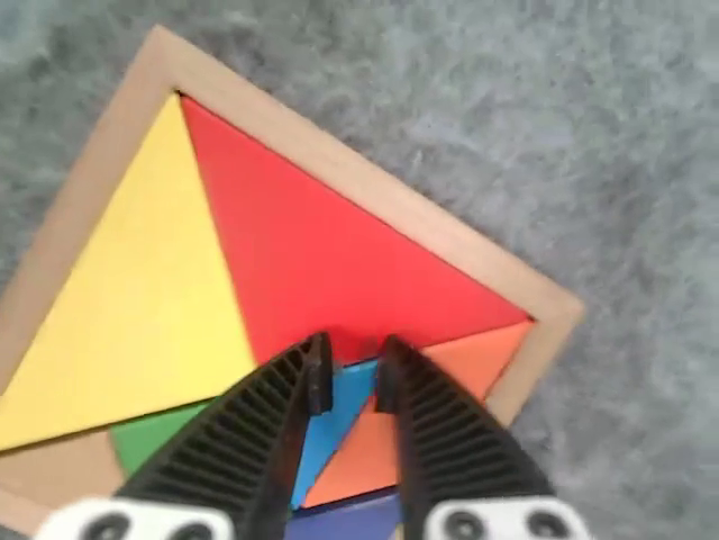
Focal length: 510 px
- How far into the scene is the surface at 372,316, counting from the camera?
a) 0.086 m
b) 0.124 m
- b) 0.124 m
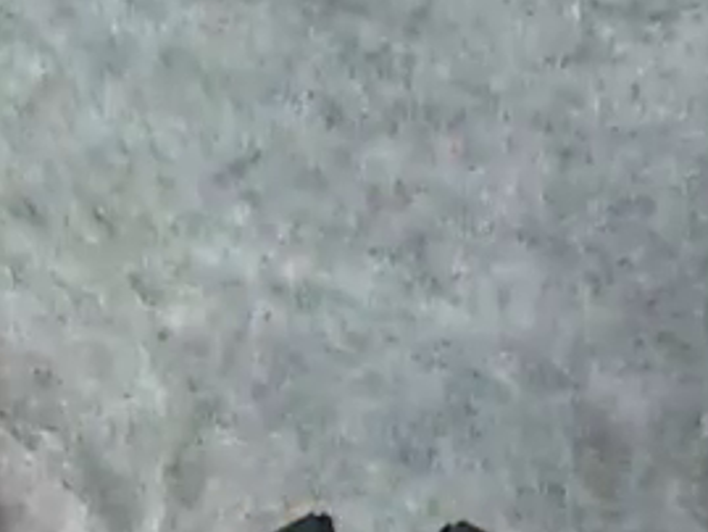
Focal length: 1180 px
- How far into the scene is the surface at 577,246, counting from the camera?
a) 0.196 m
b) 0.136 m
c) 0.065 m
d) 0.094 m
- a) 0.196 m
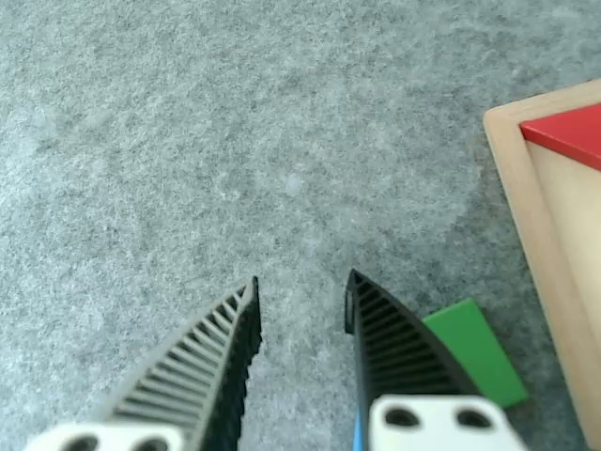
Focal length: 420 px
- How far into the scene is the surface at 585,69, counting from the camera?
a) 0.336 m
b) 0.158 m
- b) 0.158 m
